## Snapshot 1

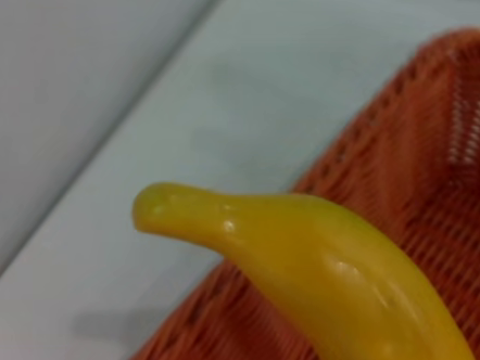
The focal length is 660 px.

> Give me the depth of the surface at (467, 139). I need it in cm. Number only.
37.5
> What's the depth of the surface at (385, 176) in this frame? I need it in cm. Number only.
34.0
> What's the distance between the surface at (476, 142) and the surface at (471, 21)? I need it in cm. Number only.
13.9
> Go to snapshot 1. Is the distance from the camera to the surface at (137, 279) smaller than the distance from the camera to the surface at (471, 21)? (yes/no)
yes
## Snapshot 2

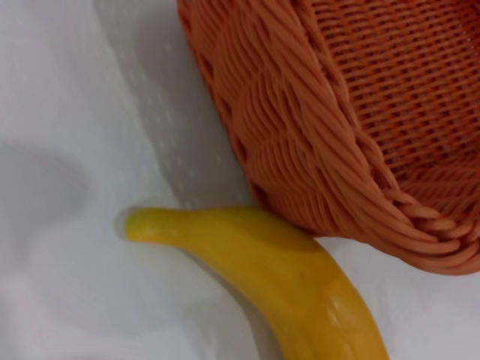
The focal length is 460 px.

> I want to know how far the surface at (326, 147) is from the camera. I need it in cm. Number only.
12.9
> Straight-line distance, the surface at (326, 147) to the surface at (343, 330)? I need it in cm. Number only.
7.8
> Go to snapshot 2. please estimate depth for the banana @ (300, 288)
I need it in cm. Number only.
17.4
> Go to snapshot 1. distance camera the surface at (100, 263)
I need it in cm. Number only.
38.7
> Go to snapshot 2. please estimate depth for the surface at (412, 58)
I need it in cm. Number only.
28.7
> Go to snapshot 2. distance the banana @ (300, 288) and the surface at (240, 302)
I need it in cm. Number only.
3.6
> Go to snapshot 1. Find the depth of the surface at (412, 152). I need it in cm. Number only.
35.2
